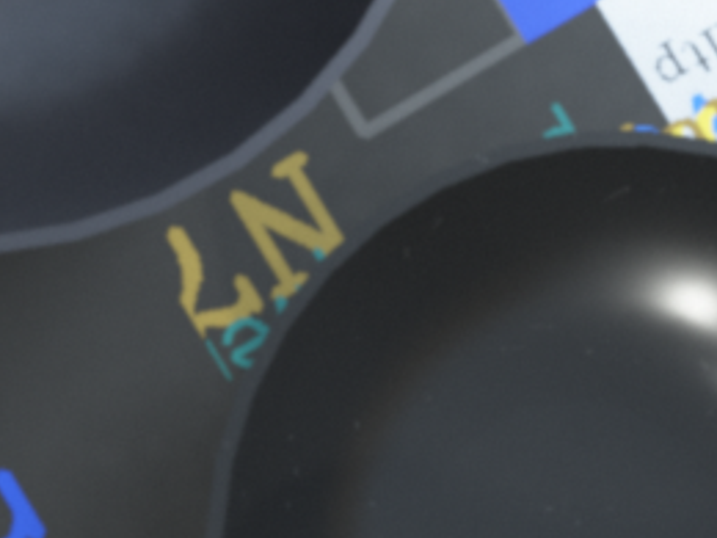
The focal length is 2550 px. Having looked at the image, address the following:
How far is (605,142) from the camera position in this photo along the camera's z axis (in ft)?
1.569

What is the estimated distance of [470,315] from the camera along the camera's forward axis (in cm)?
50.6

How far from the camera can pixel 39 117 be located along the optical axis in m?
0.493

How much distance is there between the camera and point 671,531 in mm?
515

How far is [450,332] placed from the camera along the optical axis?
0.506 meters
